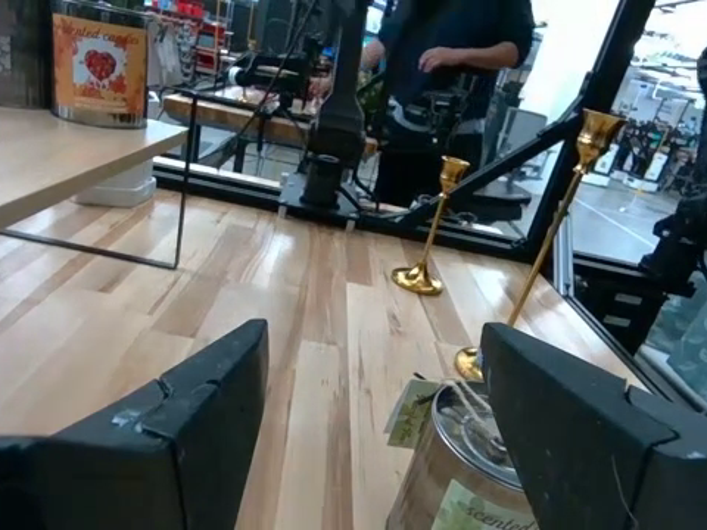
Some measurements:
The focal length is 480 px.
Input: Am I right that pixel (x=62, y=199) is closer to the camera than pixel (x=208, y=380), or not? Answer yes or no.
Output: No
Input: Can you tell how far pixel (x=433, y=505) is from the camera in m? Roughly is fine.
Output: Around 0.23m
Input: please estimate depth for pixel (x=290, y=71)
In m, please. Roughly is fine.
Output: Around 2.09m
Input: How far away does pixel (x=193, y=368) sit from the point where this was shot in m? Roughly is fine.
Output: Around 0.08m
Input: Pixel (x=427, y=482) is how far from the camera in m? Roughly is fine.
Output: Around 0.23m
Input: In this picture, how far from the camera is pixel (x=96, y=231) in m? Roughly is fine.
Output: Around 0.54m
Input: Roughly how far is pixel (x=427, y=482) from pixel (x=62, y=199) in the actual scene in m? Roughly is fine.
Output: Around 0.24m
